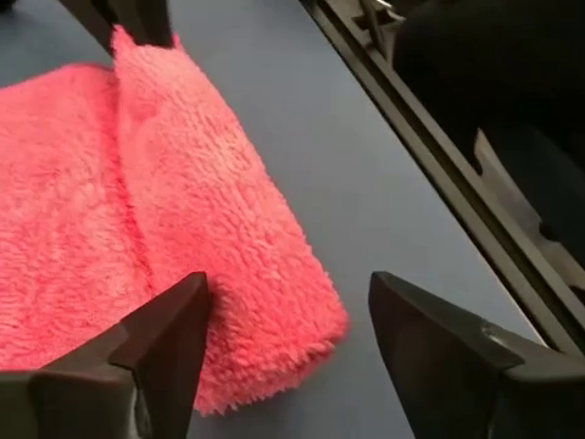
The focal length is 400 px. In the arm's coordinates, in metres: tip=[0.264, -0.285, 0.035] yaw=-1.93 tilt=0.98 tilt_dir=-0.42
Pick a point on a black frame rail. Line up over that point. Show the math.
Black frame rail: at (572, 333)
Spot straight below the gripper: (288, 291)
Offset right in the image: about 0.099 m
Offset up in the image: about -0.004 m
Image right, in the arm's axes = (cos(yaw), sin(yaw)) = (cos(-1.93), sin(-1.93)) = (-0.352, -0.936)
Image up, in the arm's axes = (-sin(yaw), cos(yaw)) = (0.936, -0.352)
Move = offset right * image right + offset up * image up = 0.099 * (-0.352, -0.936) + (-0.004) * (0.936, -0.352) = (-0.039, -0.091) m
Goal = tip + move = (0.264, -0.285) + (-0.039, -0.091) = (0.225, -0.376) m
Length of the move = sqrt((-0.039)^2 + (-0.091)^2) = 0.099 m
Lined up before moving (within 0.02 m)? 0.099 >= 0.02, so no
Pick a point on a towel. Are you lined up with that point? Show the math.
Towel: at (66, 188)
Spot straight below the gripper: (288, 291)
Offset right in the image: about -0.084 m
Offset up in the image: about 0.055 m
Image right, in the arm's axes = (cos(yaw), sin(yaw)) = (cos(-1.93), sin(-1.93)) = (-0.352, -0.936)
Image up, in the arm's axes = (-sin(yaw), cos(yaw)) = (0.936, -0.352)
Move = offset right * image right + offset up * image up = -0.084 * (-0.352, -0.936) + 0.055 * (0.936, -0.352) = (0.081, 0.059) m
Goal = tip + move = (0.264, -0.285) + (0.081, 0.059) = (0.345, -0.226) m
Length of the move = sqrt(0.081^2 + 0.059^2) = 0.100 m
Lined up (within 0.02 m)? 0.100 >= 0.02, so no
